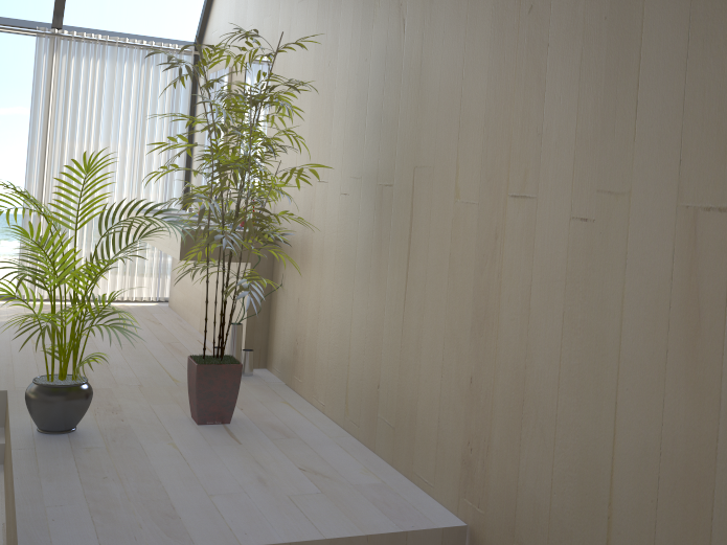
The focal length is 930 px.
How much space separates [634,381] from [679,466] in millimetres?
241

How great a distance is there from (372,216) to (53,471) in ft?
5.13

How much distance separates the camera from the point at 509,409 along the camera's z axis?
289 cm

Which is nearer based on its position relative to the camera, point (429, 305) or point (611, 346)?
point (611, 346)

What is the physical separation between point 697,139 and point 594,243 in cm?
47

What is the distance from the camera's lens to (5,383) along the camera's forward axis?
184 inches

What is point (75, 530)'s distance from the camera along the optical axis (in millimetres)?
2894

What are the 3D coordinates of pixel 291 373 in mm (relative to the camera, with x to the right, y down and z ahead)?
(-373, 524, 4950)

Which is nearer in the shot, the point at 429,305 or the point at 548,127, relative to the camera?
the point at 548,127

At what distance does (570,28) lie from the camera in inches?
103

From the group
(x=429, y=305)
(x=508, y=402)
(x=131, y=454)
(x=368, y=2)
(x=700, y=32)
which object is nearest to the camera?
(x=700, y=32)

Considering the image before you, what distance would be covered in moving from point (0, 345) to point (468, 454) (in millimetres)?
3468

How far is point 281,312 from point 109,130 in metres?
2.96

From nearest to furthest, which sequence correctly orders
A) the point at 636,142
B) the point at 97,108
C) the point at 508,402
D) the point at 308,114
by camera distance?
the point at 636,142, the point at 508,402, the point at 308,114, the point at 97,108

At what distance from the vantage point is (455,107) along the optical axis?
328 cm

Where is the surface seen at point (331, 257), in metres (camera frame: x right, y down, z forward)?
(-0.15, -0.07, 4.45)

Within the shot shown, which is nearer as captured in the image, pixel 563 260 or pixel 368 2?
pixel 563 260

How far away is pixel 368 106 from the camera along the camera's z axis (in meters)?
4.06

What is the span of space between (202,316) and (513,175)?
3.87 m

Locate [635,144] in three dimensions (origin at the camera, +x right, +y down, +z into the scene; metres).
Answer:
(0.70, -0.33, 2.33)

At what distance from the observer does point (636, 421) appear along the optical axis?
232 centimetres

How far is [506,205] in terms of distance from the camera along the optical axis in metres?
2.93

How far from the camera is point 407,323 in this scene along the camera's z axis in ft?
11.8
